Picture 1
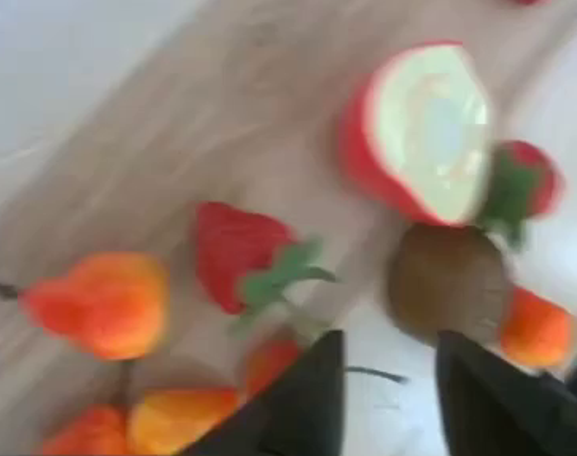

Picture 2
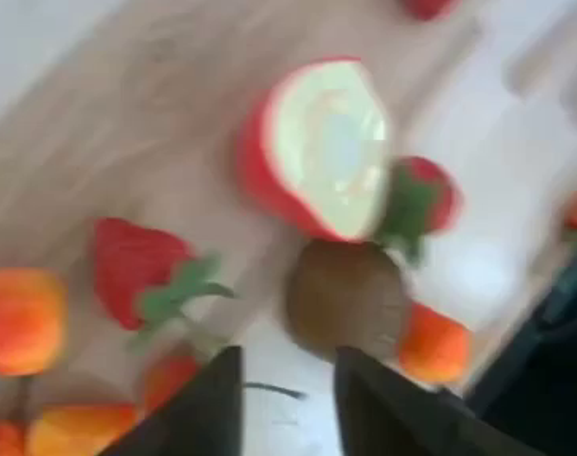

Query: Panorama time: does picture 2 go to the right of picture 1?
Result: yes
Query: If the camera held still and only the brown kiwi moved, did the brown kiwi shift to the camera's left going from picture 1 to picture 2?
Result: yes
